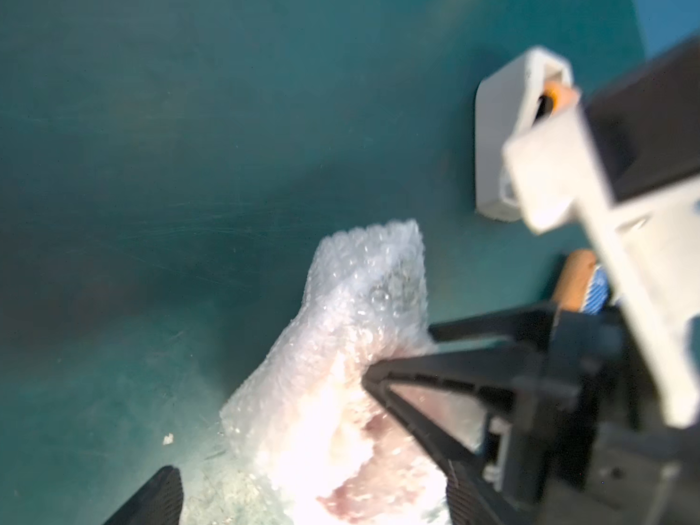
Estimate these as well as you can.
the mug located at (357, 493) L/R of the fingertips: Right.
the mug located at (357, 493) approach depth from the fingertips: 3.3 cm.
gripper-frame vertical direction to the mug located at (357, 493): Down.
